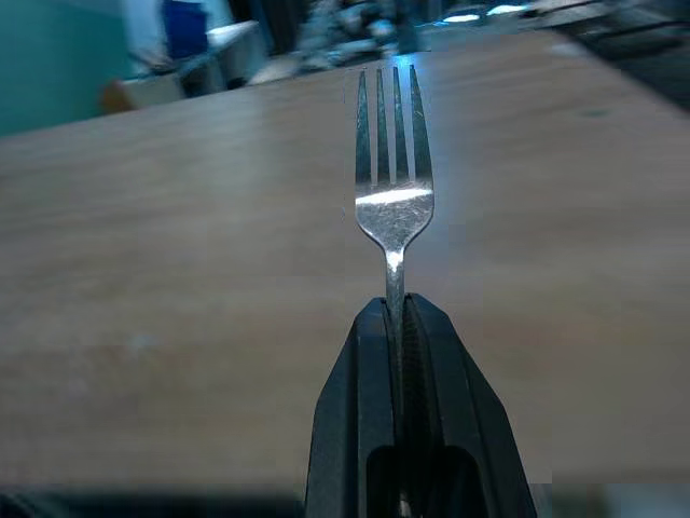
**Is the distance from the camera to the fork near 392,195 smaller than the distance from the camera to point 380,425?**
Nope

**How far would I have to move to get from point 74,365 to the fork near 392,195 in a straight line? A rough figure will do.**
0.17 m

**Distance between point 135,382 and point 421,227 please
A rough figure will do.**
0.14 m

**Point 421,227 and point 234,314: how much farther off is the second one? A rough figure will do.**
0.10 m

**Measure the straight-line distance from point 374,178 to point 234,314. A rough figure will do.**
0.11 m

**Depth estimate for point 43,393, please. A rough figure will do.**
0.19 m

